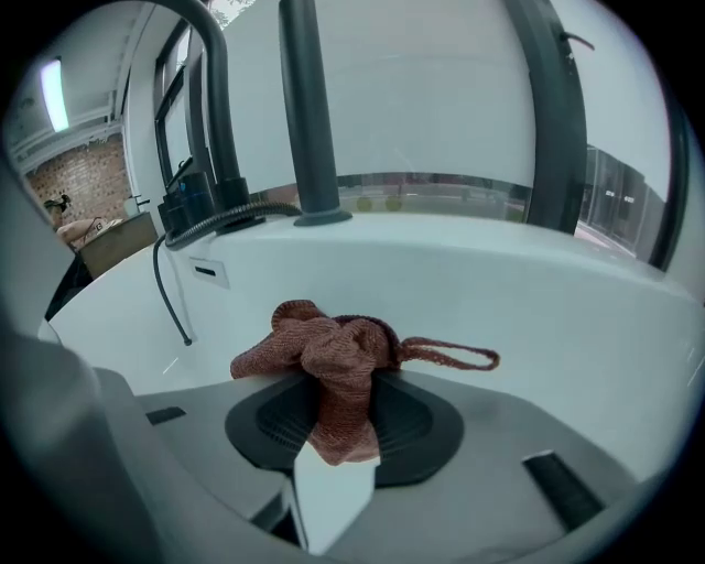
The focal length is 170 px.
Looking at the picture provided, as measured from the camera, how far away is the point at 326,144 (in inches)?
3.19

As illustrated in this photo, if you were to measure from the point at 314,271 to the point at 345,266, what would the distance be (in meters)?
0.020

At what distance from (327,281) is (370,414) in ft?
0.289

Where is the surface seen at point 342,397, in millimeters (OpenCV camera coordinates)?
(-5, 66, 83)

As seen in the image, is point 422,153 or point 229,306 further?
point 422,153

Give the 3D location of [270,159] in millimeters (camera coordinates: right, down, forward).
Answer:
(-348, -529, 589)

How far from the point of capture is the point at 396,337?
0.098 metres

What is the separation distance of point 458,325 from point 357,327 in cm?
5.3

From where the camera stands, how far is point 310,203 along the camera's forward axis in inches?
3.80

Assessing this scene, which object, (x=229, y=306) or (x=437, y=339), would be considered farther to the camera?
(x=229, y=306)

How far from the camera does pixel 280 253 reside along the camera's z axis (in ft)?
0.319

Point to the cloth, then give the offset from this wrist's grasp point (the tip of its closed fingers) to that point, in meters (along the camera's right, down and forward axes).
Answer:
(325, 358), offset (-0.006, -0.013, -0.027)

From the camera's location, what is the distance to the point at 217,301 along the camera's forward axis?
0.154 metres

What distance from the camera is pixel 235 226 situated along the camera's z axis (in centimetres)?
12.9

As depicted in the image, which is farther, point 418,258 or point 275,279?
point 275,279

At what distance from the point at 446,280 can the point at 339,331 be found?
6.0 centimetres

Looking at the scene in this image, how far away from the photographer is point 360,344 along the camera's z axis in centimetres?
8.8

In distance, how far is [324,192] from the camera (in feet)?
0.307
